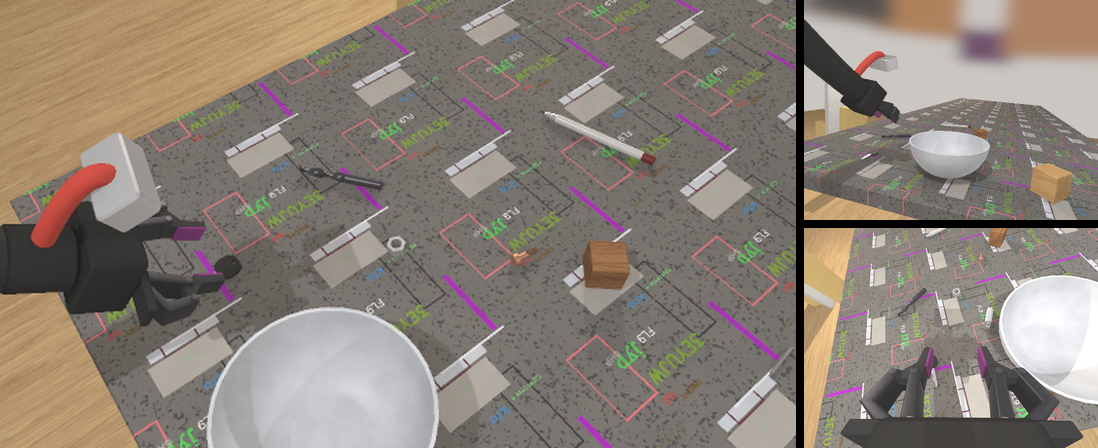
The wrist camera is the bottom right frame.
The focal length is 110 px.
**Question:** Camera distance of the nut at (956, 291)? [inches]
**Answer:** In this image, the depth of the nut at (956, 291) is roughly 9.8 inches.

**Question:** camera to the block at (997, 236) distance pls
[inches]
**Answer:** Along the camera's viewing axis, the block at (997, 236) is 10.5 inches out.

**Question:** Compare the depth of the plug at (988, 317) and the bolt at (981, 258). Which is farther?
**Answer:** Of the plug at (988, 317) and the bolt at (981, 258), the one with the larger depth is the bolt.

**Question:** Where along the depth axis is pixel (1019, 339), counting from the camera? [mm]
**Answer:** In camera coordinates, pixel (1019, 339) has a depth of 194 millimeters.

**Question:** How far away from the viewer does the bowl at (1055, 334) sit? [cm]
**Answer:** Along the camera's viewing axis, the bowl at (1055, 334) is 19.0 centimeters out.

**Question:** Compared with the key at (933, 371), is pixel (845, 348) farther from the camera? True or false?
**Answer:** True.

